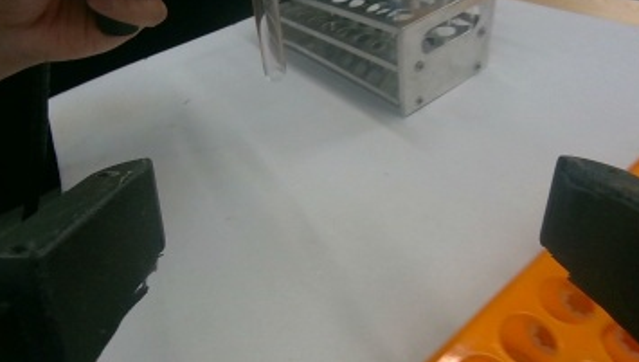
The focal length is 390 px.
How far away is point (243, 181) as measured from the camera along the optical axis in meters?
0.29

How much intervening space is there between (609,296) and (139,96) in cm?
44.4

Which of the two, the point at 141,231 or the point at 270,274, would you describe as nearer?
the point at 141,231

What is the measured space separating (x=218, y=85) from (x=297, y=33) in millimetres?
98

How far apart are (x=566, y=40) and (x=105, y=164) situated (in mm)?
429

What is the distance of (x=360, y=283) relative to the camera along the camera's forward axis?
0.22 metres

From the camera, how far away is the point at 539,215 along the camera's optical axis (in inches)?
8.90

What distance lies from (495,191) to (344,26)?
197mm

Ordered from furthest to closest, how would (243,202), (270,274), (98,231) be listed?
(243,202)
(270,274)
(98,231)

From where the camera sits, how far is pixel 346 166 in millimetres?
286

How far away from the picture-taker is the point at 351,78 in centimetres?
35.2

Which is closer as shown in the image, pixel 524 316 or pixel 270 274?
pixel 524 316

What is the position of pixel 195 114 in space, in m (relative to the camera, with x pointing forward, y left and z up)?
(0.375, 0.119, 0.064)

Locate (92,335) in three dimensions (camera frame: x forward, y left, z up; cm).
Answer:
(6.7, 3.8, -2.6)

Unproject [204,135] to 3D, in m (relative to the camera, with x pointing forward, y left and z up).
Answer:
(0.348, 0.102, 0.040)

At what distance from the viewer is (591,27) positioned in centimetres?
35.7

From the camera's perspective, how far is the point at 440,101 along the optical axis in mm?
321

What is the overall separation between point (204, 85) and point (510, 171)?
0.31 metres

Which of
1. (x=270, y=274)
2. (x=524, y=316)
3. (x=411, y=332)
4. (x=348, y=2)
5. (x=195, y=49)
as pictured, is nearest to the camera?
(x=524, y=316)

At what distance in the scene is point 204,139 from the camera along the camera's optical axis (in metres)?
0.34

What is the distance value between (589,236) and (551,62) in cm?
31.7

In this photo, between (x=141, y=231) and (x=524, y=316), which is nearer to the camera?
(x=141, y=231)

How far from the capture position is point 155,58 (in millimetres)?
483
